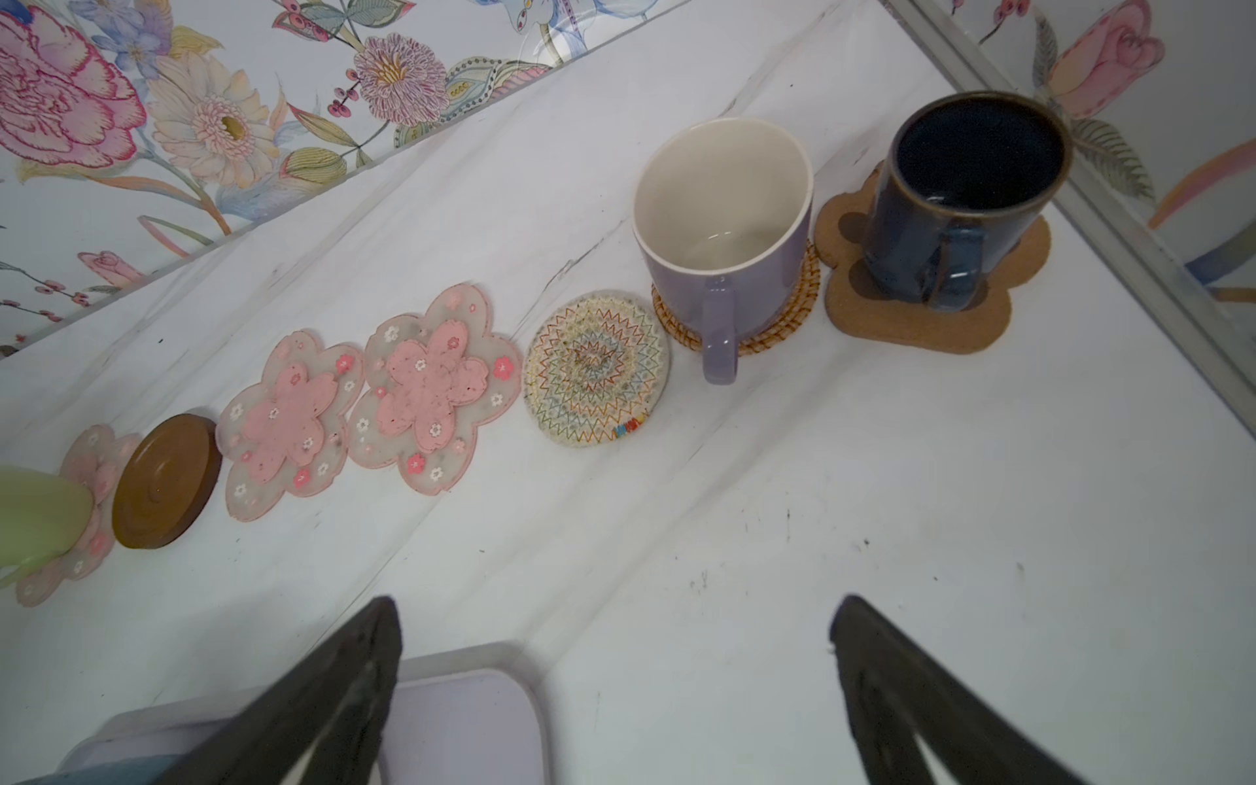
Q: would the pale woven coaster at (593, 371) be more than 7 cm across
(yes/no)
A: Yes.
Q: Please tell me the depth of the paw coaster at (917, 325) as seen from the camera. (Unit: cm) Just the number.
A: 24.6
